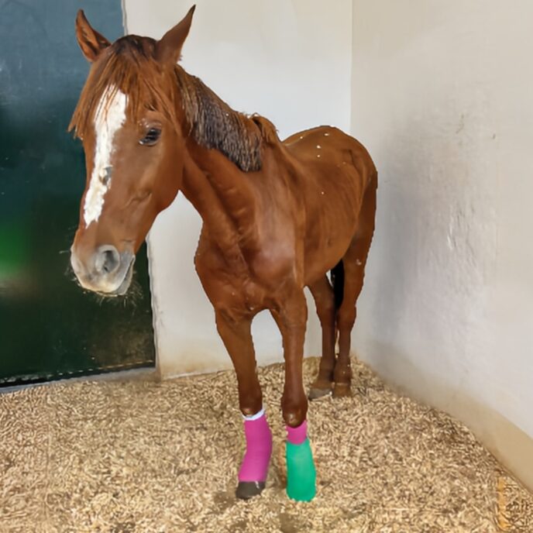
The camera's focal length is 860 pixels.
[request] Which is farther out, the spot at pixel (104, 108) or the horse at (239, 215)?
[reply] the horse at (239, 215)
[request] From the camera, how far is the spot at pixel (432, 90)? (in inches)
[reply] 151.2 inches
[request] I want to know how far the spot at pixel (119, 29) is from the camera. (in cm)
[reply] 416.2 centimeters
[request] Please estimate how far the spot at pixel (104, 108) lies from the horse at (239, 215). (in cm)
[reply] 73.1 centimeters
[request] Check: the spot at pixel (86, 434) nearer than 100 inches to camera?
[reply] no
